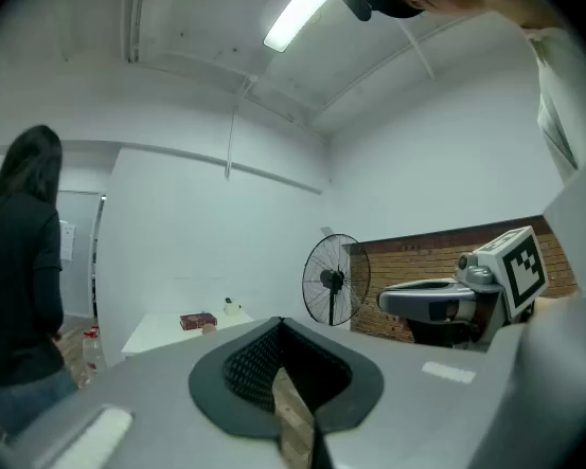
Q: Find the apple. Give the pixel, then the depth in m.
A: I can't see the apple here.
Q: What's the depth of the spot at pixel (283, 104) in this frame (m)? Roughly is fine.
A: Roughly 1.9 meters.
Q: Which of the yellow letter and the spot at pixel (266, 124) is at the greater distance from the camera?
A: I don't see a yellow letter.
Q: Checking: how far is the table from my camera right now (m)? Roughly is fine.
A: It's 0.6 meters away.
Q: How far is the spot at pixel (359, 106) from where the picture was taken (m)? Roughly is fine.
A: I'd estimate 1.8 meters.
